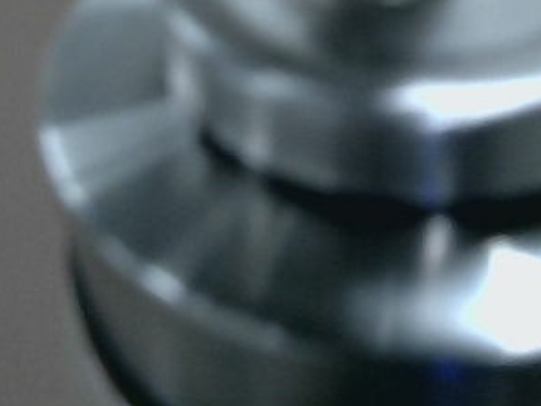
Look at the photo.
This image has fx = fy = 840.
Question: Find the distance between point 521,225 and the camera. I need it in inches. Tell me briefly.
Answer: Point 521,225 sits about 6.5 inches away.

Question: Point 249,191 is less than 20 inches from camera, true? Reply YES or NO.
Answer: YES

Question: Please tell me whether point 35,13 or point 430,331 is farther from the camera. Tell me briefly.
Answer: The farther one is point 35,13.

